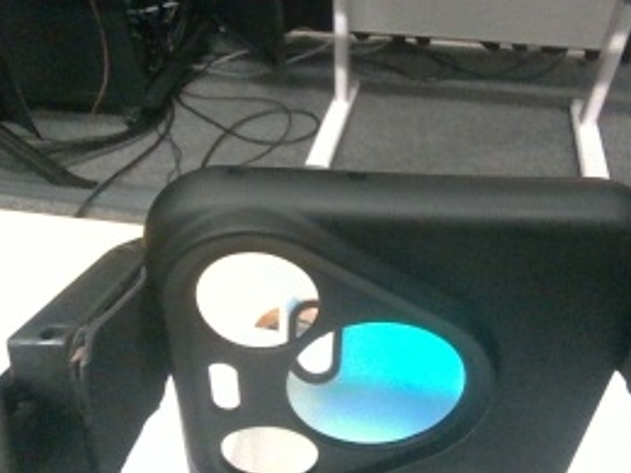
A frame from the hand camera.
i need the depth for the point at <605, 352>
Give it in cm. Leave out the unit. 8.1
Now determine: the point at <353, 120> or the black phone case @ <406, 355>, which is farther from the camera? point at <353, 120>
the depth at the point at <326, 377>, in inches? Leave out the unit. 3.3
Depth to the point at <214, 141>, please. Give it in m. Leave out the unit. 1.601
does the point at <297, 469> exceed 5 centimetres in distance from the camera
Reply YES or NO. YES
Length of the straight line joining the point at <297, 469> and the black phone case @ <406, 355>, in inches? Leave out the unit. 1.2
